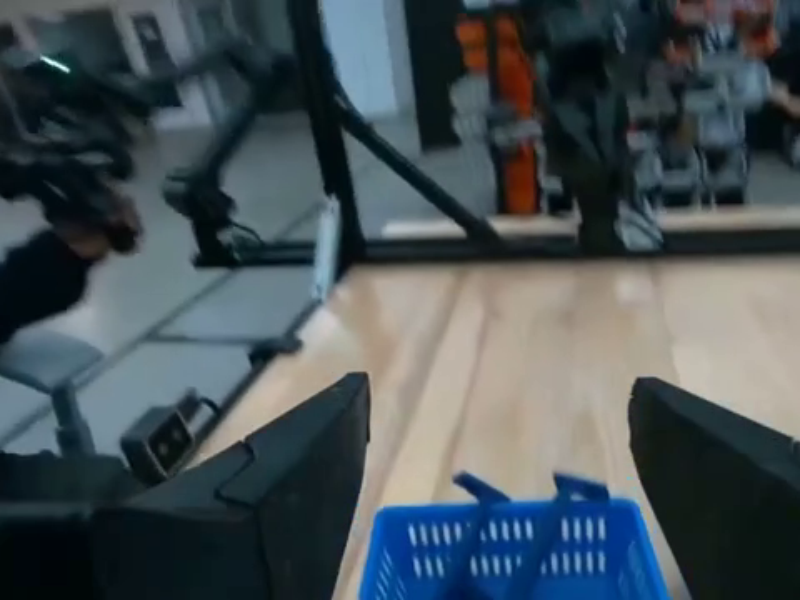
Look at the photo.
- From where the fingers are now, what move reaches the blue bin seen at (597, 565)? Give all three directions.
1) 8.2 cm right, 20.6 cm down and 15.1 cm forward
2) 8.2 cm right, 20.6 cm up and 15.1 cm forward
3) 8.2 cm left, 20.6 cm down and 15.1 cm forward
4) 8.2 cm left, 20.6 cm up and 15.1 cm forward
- 1)
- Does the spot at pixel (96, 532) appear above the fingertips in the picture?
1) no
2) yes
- 1)
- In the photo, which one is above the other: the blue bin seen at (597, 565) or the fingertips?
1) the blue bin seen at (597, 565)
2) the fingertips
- 2)
